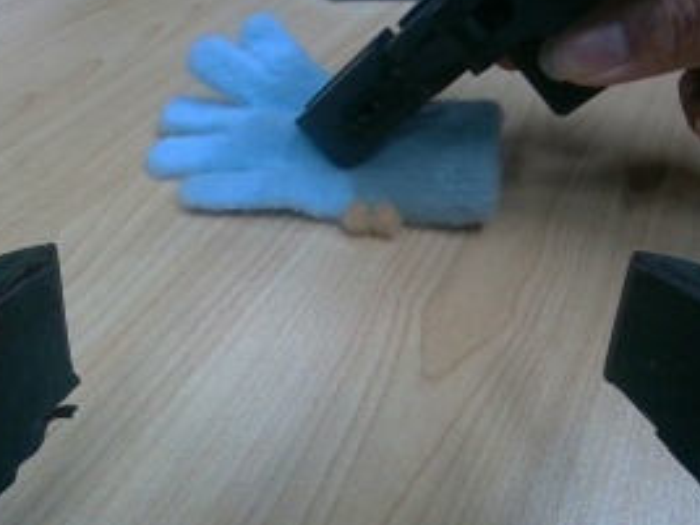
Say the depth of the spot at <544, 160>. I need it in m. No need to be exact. 0.22 m.
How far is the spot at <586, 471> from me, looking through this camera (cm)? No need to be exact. 13 cm.
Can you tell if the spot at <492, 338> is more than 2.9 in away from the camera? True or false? True.
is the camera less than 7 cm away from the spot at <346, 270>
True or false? False.
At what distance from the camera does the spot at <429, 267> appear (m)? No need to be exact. 0.18 m.
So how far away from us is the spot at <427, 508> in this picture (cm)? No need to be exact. 12 cm.
